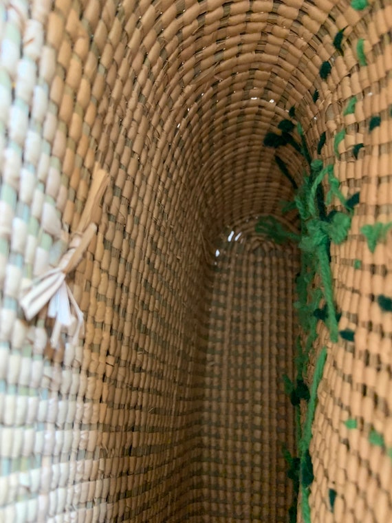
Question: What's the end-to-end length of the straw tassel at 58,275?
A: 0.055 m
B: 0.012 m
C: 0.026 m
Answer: A: 0.055 m

